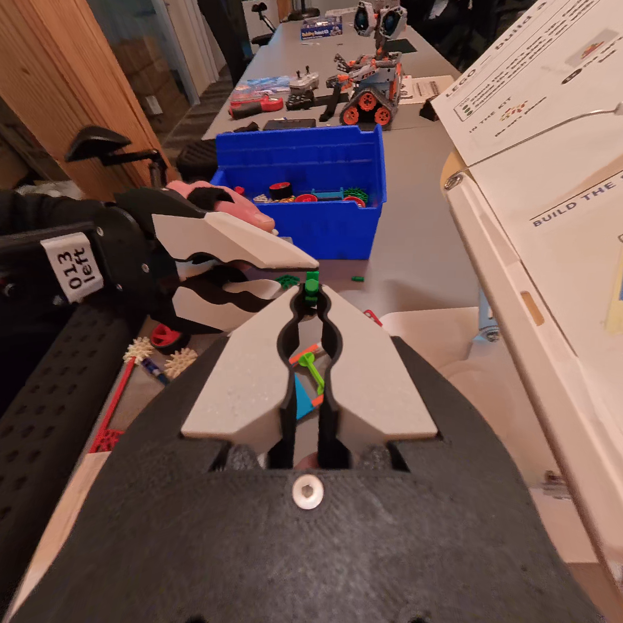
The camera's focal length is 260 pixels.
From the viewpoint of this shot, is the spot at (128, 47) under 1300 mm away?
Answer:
no
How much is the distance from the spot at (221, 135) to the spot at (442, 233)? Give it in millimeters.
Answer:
404 mm
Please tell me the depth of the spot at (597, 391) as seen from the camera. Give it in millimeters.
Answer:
99 mm
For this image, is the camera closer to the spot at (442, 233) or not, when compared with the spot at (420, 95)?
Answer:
yes
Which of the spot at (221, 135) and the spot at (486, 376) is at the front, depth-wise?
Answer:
the spot at (486, 376)
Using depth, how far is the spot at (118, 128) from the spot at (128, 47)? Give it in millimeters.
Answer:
3577 mm
